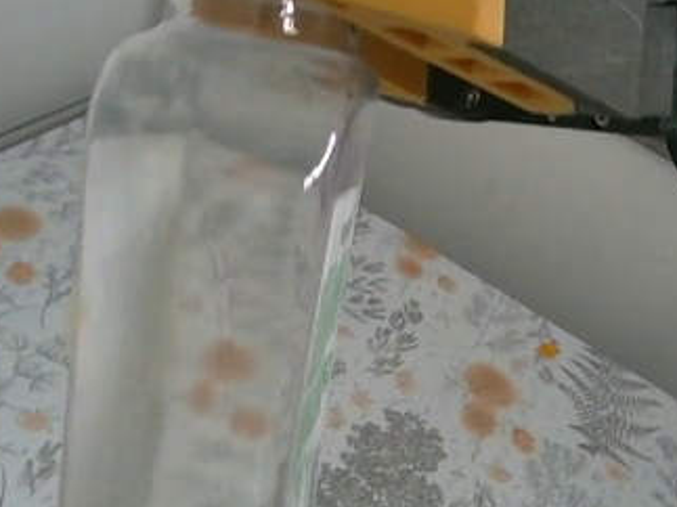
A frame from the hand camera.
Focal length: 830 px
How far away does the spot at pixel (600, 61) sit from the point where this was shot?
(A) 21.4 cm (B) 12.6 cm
B
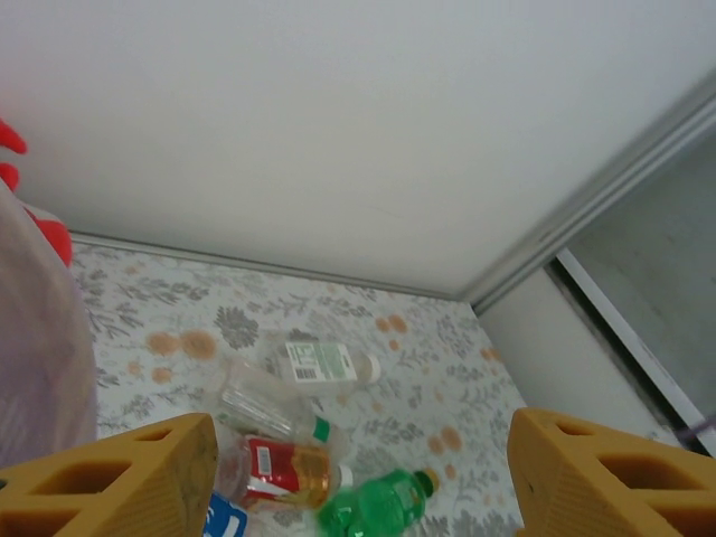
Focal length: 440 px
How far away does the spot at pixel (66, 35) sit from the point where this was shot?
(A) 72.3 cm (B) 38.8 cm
B
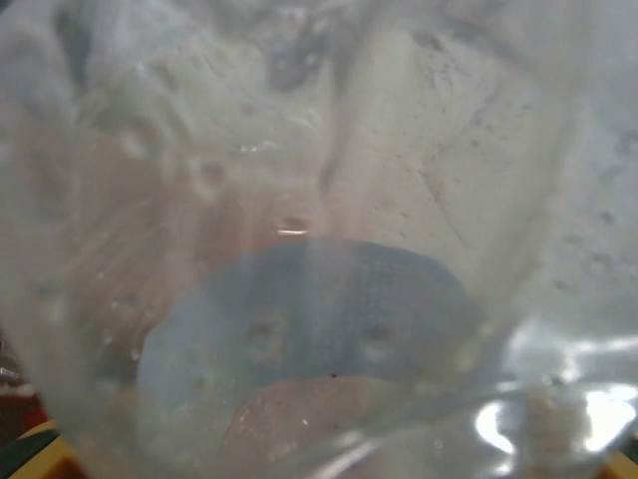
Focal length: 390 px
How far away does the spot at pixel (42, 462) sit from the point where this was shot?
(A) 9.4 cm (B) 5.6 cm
B
